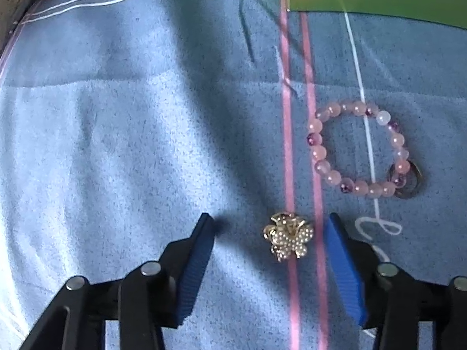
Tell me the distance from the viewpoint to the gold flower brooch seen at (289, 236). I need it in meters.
Roughly 0.121 m.

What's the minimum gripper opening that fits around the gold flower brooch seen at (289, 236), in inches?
Roughly 0.9 in.

